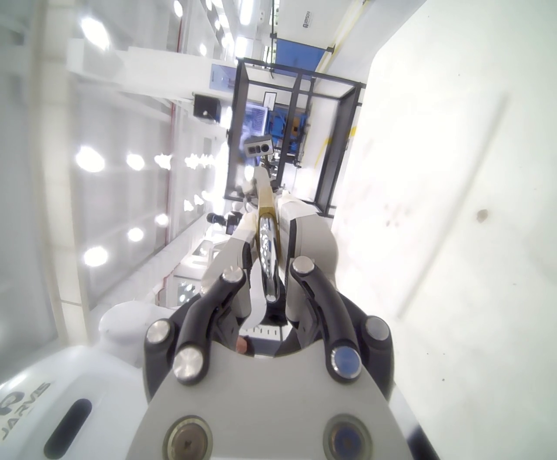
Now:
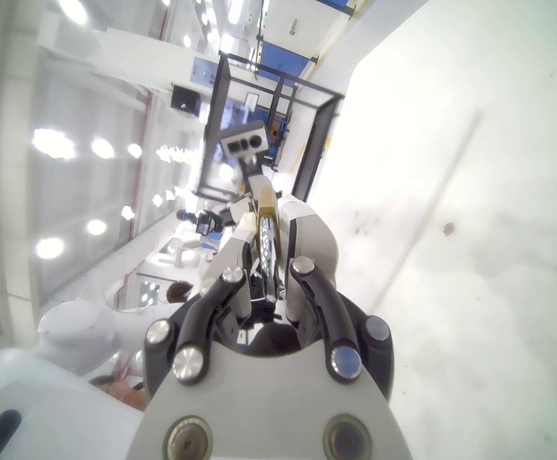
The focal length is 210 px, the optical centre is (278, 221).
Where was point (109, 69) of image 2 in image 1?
[135, 86]
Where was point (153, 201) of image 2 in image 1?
[184, 206]
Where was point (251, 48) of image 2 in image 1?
[265, 47]
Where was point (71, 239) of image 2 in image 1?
[114, 247]
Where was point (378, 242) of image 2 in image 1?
[410, 233]
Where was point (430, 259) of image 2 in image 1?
[464, 247]
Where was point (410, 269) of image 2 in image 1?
[444, 258]
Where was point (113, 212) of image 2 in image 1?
[149, 220]
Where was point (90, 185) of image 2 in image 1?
[127, 196]
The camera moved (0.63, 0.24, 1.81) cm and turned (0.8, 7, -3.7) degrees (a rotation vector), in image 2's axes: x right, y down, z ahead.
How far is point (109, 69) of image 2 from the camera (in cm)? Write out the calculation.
In image 1: (135, 86)
Lens distortion: too large to triangulate
Depth ≈ 307.2 cm
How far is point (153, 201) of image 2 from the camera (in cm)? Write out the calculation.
In image 1: (184, 206)
Lens distortion: small
With the camera's turn undone = (184, 206) rotated by (-0.8, -7, 3.7) degrees = (153, 201)
Shift in x = 153 - 153 = 0 px, too small to triangulate
Depth ≈ 549.3 cm
